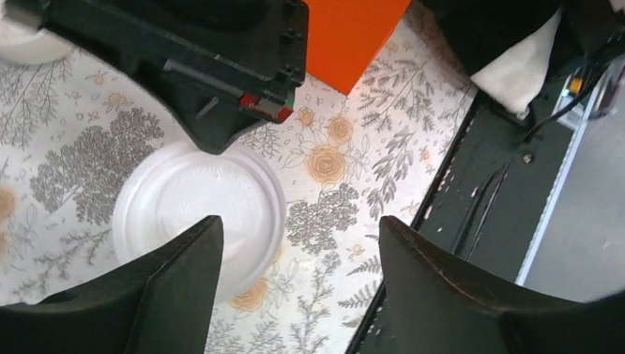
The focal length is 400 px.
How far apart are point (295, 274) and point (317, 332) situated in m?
0.059

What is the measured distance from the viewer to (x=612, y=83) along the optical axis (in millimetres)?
498

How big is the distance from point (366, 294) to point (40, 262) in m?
0.305

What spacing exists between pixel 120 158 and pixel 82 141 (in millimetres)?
40

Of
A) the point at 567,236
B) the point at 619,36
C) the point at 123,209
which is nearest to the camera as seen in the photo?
the point at 123,209

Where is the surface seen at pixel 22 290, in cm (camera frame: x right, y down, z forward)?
(-25.8, 10.1, 35.4)

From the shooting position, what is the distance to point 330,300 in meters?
0.399

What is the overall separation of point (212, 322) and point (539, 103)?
1.408 feet

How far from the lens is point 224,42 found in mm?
134

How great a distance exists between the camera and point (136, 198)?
0.731ft

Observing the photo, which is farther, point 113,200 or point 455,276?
point 113,200

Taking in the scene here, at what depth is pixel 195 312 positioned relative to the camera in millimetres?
111

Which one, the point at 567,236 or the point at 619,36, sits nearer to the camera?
the point at 619,36

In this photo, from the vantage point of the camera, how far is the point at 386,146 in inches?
17.24

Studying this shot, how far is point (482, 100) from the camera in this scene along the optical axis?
1.530 ft

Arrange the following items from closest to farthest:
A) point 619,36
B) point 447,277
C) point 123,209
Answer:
point 447,277 → point 123,209 → point 619,36

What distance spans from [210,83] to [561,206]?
0.453 m

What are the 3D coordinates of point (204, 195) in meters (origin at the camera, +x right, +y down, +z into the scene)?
(-0.063, 0.011, 0.233)

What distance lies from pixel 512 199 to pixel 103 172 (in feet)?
1.406

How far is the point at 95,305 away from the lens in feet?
0.213

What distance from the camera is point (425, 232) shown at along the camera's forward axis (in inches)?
16.82

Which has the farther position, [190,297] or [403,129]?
[403,129]

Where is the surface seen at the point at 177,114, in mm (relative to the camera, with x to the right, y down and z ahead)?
(-67, -31, 198)
